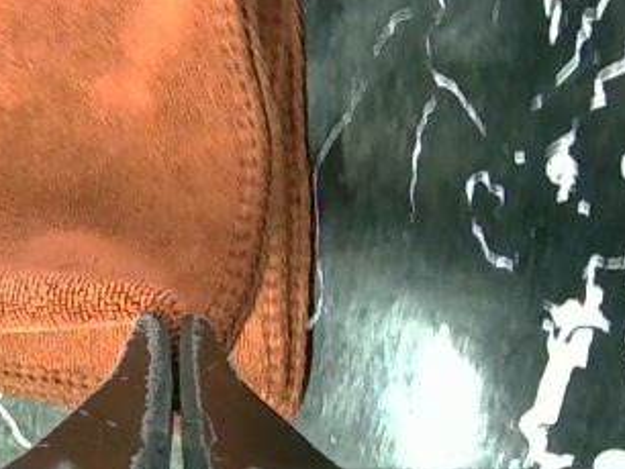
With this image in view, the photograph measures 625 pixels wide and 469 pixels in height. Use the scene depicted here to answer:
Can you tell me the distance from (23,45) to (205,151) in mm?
59

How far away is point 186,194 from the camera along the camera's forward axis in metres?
0.19

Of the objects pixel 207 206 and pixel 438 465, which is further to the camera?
pixel 438 465

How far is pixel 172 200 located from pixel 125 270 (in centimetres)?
2.3

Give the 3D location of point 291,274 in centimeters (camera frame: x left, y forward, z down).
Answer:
(0.6, 20.1, 1.0)

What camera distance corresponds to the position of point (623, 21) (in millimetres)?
179

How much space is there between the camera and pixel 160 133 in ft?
0.62

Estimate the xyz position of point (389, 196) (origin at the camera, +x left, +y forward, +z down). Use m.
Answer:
(-0.018, 0.200, -0.009)

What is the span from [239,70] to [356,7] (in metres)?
0.04

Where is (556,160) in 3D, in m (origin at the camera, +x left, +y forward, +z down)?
(-0.053, 0.188, -0.017)

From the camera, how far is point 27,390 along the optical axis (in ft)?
0.70

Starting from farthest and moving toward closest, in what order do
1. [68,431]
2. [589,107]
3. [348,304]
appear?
[348,304] → [589,107] → [68,431]

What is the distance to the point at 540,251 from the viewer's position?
0.635 feet

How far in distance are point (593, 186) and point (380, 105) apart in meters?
0.05

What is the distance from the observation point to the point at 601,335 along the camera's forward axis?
0.19m

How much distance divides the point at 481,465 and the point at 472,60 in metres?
0.10

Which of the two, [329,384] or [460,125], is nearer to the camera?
[460,125]

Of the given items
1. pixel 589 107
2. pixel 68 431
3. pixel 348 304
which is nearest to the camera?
pixel 68 431

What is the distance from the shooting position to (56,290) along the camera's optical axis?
0.554 ft

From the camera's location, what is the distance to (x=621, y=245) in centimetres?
18.9

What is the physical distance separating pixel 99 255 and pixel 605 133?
11.7cm

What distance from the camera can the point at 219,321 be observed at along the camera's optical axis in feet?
0.55
